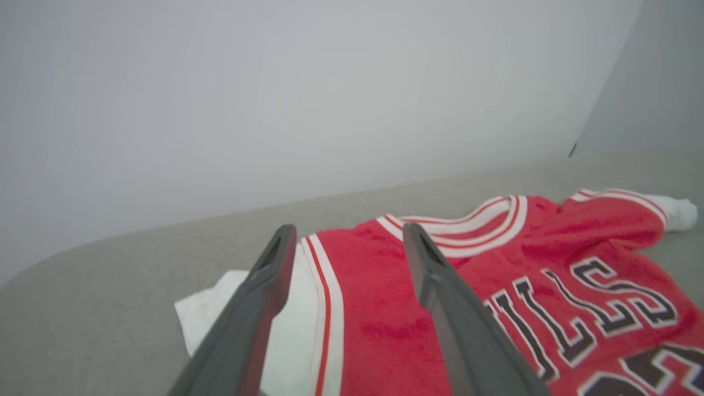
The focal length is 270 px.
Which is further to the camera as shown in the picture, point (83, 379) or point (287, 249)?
point (83, 379)

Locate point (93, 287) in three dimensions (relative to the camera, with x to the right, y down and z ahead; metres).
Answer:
(-0.260, 0.098, 0.267)

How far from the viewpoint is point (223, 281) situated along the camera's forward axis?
0.263m

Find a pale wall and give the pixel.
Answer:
[274, 83]

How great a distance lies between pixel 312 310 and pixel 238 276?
0.276ft

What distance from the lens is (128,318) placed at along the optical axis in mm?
236

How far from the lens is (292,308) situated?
0.236 meters

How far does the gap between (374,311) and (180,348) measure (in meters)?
0.157

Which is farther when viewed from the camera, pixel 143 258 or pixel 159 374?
pixel 143 258

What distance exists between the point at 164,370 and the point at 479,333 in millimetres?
236

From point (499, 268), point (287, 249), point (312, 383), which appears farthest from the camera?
point (499, 268)

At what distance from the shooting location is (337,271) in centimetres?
26.6

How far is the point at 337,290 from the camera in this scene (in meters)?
0.249

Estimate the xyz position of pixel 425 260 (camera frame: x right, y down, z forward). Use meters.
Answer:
(0.024, 0.022, 0.085)

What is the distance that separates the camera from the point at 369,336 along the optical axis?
0.214 meters

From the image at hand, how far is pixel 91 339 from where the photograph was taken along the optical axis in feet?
0.723

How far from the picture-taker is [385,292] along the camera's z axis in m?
0.242

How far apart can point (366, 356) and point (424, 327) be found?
5.1 centimetres
